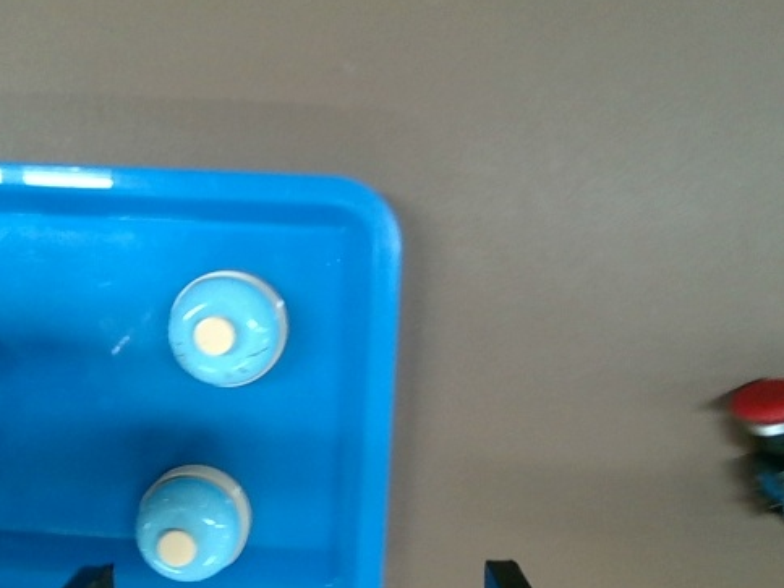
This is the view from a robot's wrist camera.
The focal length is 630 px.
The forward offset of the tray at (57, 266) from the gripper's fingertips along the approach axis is 8.1 inches.
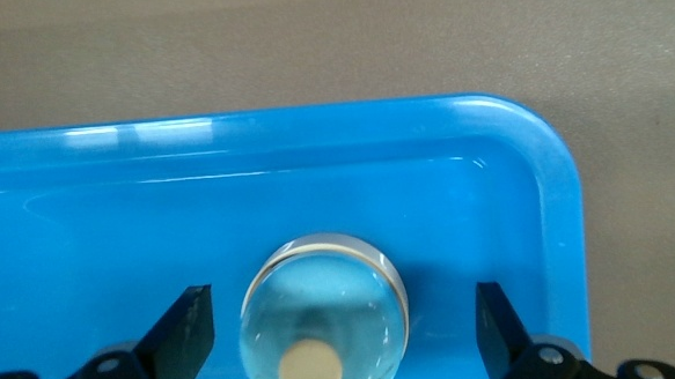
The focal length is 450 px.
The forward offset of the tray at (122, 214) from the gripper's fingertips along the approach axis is 1.0 inches.
